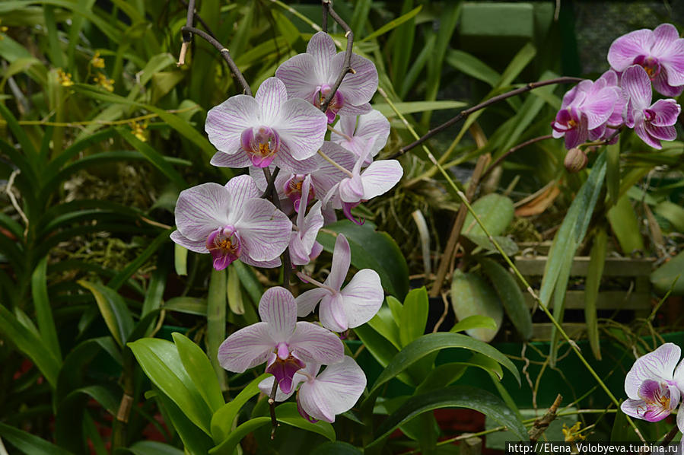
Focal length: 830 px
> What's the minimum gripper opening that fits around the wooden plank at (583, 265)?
22 mm
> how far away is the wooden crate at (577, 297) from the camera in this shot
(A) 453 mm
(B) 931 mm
(B) 931 mm
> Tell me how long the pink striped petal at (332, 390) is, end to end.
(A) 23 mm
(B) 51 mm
(B) 51 mm
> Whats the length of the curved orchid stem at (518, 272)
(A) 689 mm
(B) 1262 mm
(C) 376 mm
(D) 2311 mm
(C) 376 mm
